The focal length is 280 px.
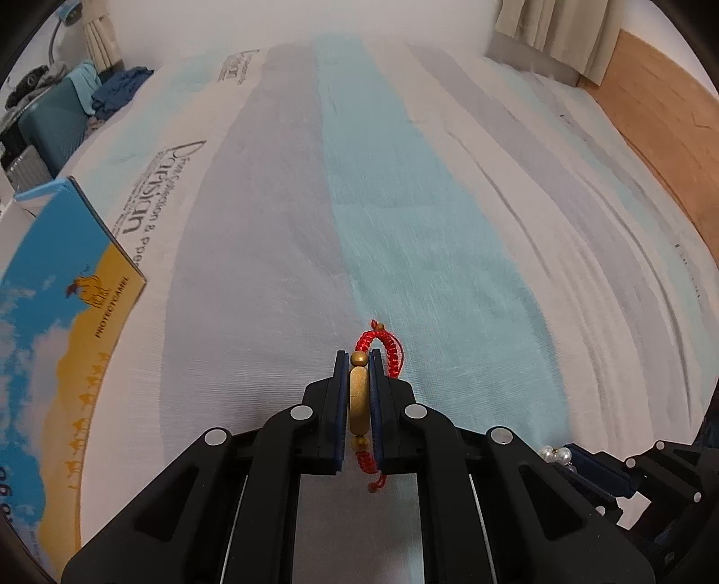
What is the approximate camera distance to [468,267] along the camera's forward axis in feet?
0.698

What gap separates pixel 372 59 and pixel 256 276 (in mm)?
731

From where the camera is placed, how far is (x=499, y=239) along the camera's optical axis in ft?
0.768

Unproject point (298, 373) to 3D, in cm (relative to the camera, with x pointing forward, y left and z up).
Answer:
(16.1, 3.6, -4.8)

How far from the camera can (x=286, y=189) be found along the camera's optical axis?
0.253 m

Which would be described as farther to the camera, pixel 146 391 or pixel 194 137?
pixel 194 137

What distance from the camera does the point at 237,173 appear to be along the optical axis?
26.8cm

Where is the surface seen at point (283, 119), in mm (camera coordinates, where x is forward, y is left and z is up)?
(347, 113, 268)

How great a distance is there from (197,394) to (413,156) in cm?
32.9

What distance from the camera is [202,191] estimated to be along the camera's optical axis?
25.2 cm

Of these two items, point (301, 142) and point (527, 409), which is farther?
point (301, 142)

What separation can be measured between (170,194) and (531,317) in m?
0.386

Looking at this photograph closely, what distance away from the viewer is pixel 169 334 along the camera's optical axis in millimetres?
165

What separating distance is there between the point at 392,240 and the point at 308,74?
55.0 cm

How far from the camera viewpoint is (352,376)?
0.358 feet

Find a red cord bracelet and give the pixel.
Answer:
[360, 395]

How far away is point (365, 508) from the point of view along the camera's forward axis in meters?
0.124
